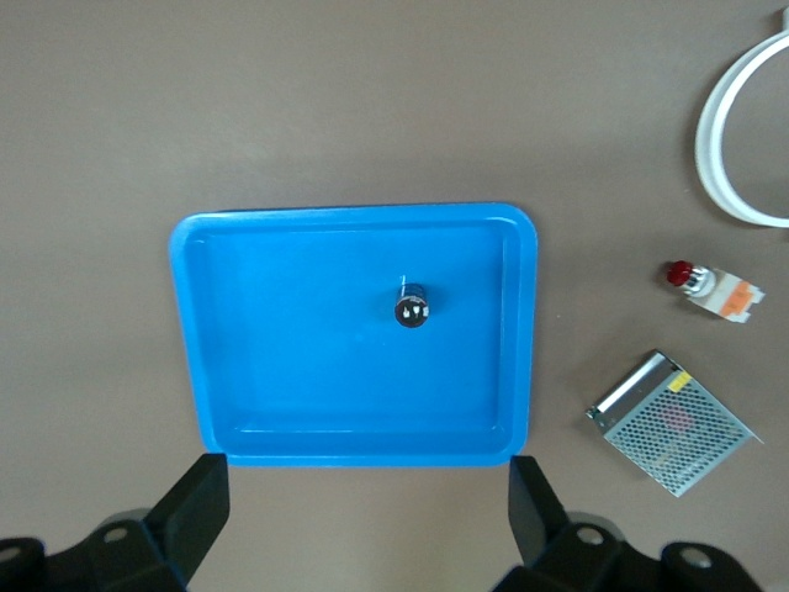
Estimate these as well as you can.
1. Determine whether the blue tray is wider than 100 millimetres.
Yes.
